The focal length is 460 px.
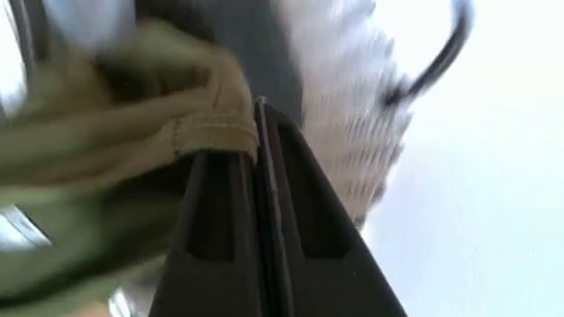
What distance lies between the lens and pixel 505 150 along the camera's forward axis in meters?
0.659

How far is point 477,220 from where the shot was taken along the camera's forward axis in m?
0.681

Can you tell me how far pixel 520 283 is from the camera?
628mm

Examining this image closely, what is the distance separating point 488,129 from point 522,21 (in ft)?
0.490

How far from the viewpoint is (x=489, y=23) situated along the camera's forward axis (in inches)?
27.27

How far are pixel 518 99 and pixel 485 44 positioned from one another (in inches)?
3.82

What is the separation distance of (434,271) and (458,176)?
0.475 ft

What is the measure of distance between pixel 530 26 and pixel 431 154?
0.219 meters

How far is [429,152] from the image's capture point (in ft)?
2.463

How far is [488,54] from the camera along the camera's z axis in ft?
2.264

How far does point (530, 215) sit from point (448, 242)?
119 mm

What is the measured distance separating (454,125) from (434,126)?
3.3cm

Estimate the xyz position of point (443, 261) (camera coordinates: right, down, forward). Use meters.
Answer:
(0.230, 0.148, 0.713)

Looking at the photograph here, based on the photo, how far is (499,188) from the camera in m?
0.661

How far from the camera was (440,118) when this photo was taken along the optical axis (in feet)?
2.435

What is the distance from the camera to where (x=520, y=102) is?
0.650 metres

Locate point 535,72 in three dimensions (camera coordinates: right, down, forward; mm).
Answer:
(324, -112, 640)

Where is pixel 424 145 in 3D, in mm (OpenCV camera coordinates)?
(220, -22, 759)
